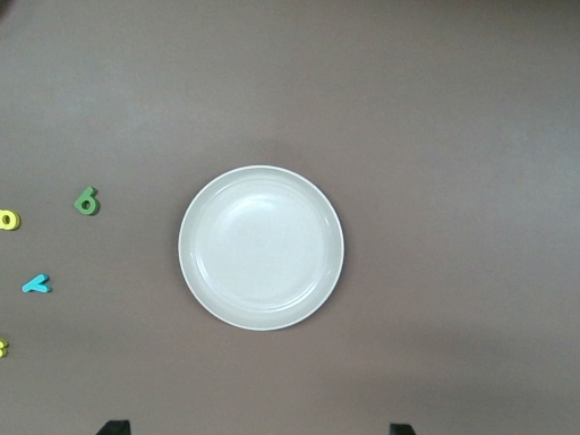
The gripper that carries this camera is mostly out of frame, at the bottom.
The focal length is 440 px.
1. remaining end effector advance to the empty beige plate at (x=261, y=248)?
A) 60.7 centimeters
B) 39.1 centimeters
B
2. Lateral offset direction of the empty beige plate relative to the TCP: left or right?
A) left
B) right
A
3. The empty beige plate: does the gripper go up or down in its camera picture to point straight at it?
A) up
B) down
A
